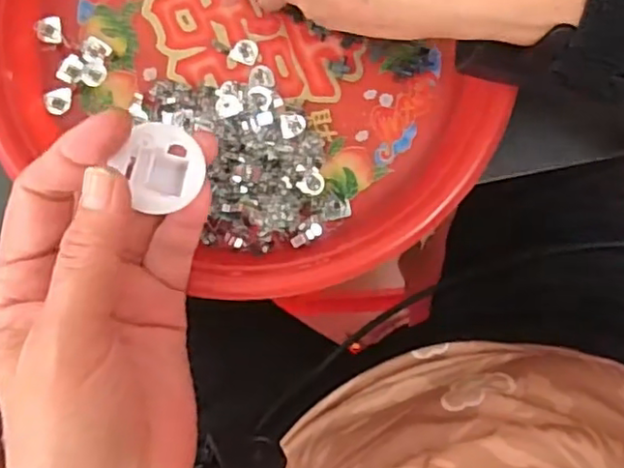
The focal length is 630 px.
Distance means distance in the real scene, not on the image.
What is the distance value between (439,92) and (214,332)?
0.328m

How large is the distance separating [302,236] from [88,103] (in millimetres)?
121

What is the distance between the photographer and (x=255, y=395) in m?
0.546

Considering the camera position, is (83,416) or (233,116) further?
(233,116)

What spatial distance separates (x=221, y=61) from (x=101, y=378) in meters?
0.157

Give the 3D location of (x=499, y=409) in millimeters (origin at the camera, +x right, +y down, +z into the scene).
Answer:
(94, 85, 316)

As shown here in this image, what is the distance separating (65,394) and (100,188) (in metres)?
0.064

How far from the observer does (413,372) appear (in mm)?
384

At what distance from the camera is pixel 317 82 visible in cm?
29.8

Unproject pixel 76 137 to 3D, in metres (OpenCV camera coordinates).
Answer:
(-0.080, -0.034, 0.222)

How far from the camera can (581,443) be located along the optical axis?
0.290 m

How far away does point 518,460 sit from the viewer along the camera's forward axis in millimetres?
286

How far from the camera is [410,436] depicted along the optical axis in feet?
1.052

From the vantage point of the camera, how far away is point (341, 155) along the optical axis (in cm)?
29.6

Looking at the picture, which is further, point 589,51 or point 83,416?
point 83,416

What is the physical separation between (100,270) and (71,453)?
2.16 inches

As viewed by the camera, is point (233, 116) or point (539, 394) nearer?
point (233, 116)

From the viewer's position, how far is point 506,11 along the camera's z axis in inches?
7.20

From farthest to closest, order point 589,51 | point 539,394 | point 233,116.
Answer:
1. point 539,394
2. point 233,116
3. point 589,51

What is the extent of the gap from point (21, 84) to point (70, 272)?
0.130m

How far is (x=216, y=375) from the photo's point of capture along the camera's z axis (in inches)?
21.35

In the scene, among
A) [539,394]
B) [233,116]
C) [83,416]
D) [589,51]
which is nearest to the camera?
[589,51]

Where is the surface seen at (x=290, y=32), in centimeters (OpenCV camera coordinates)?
(-1.0, -9.9, 29.8)
